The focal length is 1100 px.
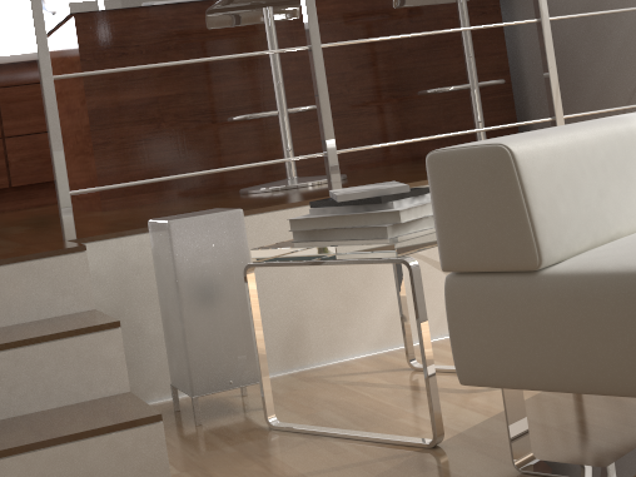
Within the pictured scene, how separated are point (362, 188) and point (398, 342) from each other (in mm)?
840

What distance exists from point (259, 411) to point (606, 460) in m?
0.91

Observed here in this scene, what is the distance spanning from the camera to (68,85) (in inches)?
169

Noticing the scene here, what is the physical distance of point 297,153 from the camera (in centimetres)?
437

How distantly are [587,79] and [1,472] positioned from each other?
312 cm

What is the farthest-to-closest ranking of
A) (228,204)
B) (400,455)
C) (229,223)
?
(228,204)
(229,223)
(400,455)

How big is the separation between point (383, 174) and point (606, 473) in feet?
6.66

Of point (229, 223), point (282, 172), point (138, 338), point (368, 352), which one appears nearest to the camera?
point (229, 223)

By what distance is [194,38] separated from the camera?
13.7 ft

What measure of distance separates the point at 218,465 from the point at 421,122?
102 inches

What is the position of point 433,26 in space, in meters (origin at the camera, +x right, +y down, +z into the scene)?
(0.48, -0.89, 4.59)

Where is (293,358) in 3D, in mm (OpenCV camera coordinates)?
(-68, 321, 3003)

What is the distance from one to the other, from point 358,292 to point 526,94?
2051mm

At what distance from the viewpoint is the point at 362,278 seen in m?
3.08

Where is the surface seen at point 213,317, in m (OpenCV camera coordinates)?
(-0.25, 0.18, 2.58)

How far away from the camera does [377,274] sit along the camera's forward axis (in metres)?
3.10

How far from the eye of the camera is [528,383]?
176cm

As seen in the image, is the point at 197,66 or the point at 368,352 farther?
the point at 197,66

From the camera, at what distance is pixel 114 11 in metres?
4.05

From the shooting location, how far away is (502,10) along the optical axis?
4.85 metres

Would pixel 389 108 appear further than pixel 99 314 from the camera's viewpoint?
Yes

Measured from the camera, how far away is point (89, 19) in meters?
4.02

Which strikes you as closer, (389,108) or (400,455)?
(400,455)
